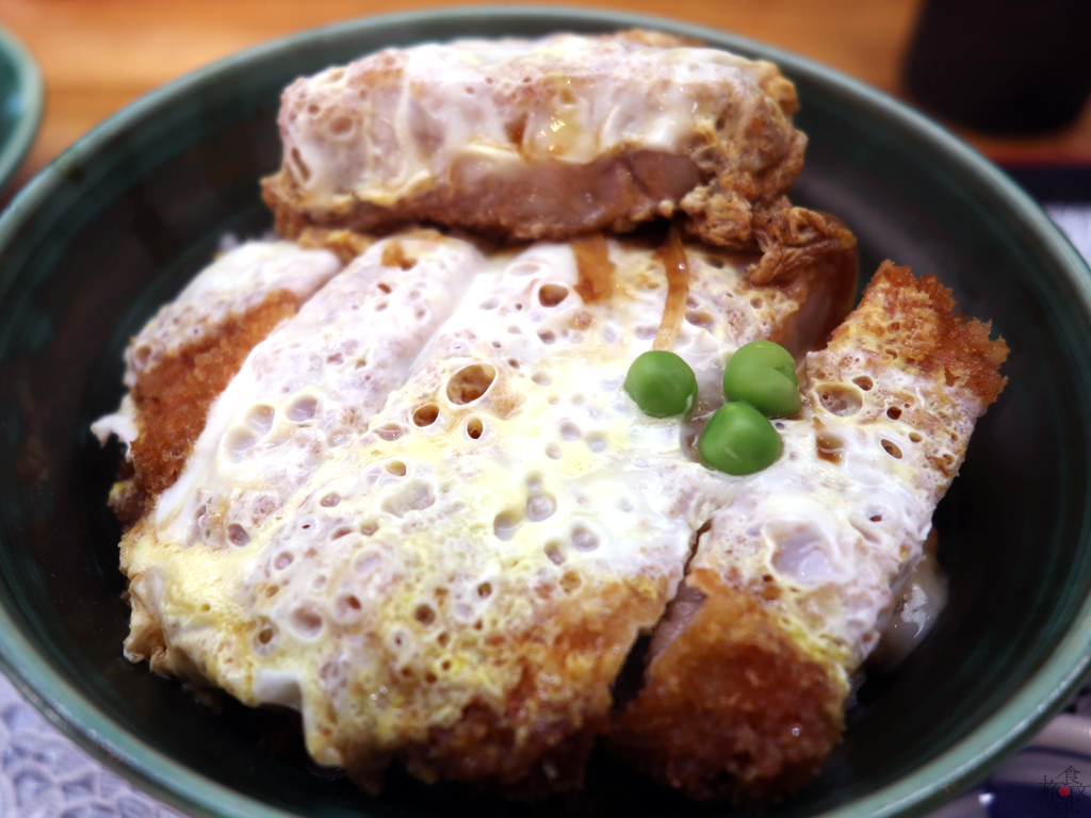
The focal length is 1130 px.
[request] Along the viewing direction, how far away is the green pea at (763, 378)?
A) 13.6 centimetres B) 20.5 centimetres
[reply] A) 13.6 centimetres
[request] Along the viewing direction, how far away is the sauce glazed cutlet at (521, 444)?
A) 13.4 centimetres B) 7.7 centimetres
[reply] A) 13.4 centimetres
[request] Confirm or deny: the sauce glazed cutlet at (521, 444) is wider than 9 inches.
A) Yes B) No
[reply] B) No
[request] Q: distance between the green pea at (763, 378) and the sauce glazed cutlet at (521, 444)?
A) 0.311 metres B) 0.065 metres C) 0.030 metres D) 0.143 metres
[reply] C) 0.030 metres
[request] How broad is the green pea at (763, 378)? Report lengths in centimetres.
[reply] 0.8 centimetres
